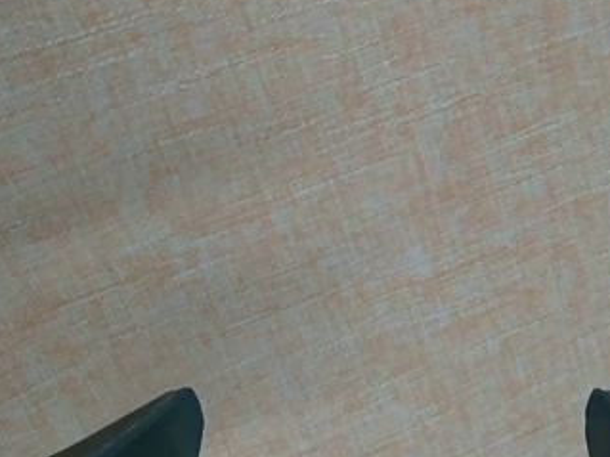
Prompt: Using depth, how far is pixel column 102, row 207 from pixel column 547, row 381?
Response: 18.1 cm.

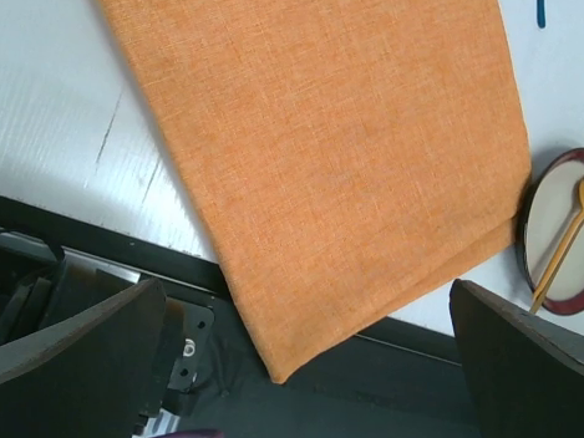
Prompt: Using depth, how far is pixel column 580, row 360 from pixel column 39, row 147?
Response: 35.1 cm.

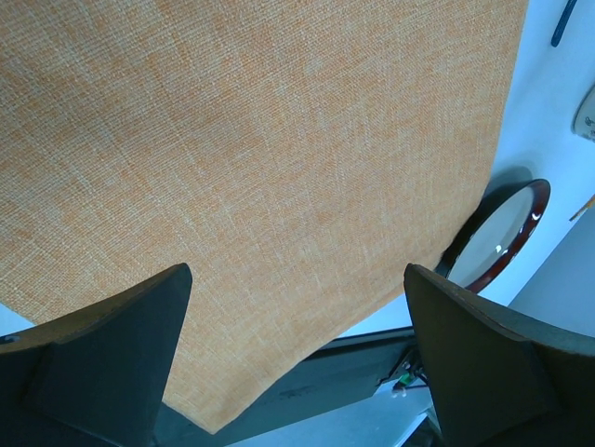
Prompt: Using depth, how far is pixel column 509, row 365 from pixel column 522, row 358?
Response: 0.5 cm.

